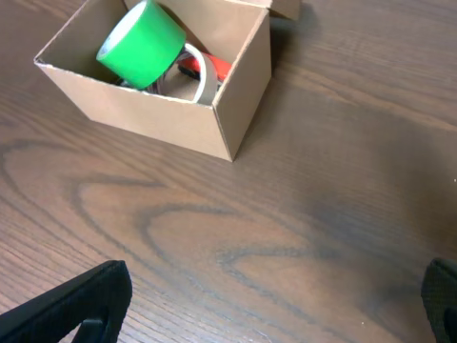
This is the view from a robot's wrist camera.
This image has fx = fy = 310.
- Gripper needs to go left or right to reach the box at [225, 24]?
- Left
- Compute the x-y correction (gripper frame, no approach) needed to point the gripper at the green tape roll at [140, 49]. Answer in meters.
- 0.138 meters to the left and 0.053 meters up
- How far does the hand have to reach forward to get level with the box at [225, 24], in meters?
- 0.324 meters
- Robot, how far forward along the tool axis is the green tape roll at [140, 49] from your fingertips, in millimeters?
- 263 millimeters
